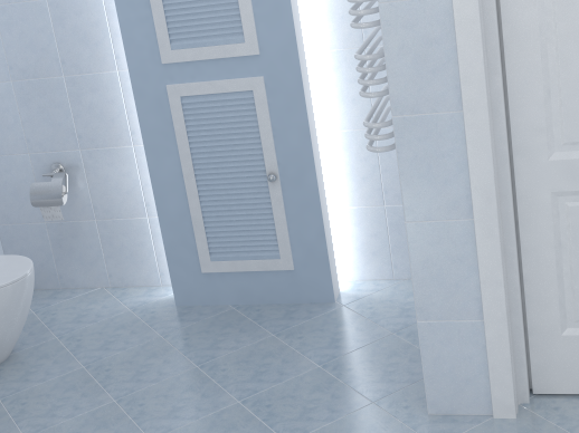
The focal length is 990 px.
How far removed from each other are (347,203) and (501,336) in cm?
121

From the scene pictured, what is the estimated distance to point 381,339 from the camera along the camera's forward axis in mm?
3722

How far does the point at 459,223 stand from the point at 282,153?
1099 mm

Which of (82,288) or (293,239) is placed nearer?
(293,239)

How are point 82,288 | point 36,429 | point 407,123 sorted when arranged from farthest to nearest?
point 82,288 > point 36,429 > point 407,123

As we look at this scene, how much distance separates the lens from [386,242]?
4.13m

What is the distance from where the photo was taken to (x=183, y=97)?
388 cm

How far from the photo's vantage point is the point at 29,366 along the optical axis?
394cm

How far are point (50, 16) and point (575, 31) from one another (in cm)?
226

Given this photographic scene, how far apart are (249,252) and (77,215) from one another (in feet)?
2.90

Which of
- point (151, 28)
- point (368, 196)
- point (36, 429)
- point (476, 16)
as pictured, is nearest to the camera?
point (476, 16)

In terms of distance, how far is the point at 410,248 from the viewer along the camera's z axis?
3.01m

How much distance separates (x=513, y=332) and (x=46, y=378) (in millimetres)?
1792

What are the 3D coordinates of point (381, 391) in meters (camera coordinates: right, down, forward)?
(0.31, 0.59, 3.39)

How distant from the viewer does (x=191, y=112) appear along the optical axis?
389 cm

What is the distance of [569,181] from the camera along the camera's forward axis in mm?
2931

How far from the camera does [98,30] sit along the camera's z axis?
4071 millimetres

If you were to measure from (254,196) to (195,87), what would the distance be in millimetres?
497

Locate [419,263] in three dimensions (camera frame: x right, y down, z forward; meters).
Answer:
(0.39, 0.14, 3.03)

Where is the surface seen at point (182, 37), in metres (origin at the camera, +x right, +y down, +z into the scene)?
(-0.41, -0.69, 3.77)

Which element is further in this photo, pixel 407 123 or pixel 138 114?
pixel 138 114

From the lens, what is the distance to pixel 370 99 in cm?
391

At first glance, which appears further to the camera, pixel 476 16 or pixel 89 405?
pixel 89 405
